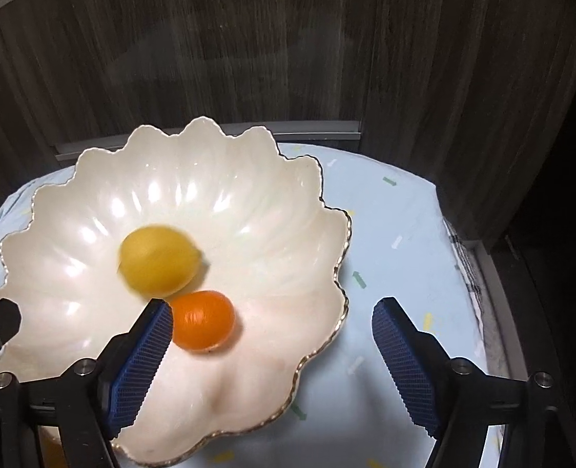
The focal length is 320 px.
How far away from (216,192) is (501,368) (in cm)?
77.3

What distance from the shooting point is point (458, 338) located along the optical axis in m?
0.202

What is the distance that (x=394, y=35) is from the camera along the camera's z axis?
35.3cm

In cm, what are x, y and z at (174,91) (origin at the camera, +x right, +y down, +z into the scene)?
(-16.9, -21.2, 41.8)

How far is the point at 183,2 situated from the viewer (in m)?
0.311

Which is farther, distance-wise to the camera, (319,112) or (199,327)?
(319,112)

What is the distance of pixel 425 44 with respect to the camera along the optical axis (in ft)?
1.180

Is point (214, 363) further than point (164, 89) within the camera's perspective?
No

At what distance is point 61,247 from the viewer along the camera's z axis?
9.38 inches

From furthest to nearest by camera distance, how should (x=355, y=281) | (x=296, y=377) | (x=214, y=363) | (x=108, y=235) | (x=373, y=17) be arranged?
(x=373, y=17)
(x=108, y=235)
(x=355, y=281)
(x=214, y=363)
(x=296, y=377)

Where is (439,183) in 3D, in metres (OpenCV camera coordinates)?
(0.303, -0.097, 0.573)

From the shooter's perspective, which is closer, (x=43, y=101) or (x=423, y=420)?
(x=423, y=420)

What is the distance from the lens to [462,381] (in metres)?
0.068

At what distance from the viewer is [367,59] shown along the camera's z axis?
1.269 feet

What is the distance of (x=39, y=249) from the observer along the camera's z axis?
8.62 inches

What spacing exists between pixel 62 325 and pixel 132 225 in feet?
0.384

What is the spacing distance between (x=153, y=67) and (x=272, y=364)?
419mm

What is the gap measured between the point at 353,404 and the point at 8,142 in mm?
734

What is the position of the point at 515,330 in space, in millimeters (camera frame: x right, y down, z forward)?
(538, 234, 582)

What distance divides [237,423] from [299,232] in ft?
0.468

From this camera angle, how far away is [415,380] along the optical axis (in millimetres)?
79

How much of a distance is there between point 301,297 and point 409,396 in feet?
0.435

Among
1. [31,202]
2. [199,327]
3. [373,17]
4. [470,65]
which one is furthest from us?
[470,65]
